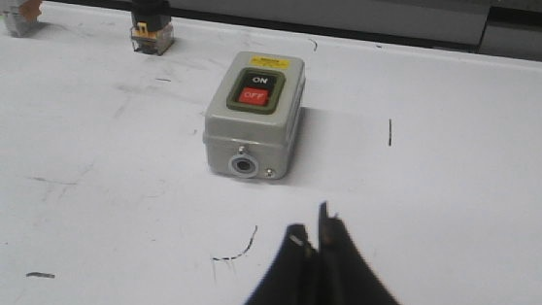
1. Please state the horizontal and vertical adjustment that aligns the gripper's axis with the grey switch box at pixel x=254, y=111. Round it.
left by 0.04 m, down by 0.03 m
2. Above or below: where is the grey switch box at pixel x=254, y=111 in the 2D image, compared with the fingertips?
above
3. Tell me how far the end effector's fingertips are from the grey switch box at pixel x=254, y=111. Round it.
~0.21 m
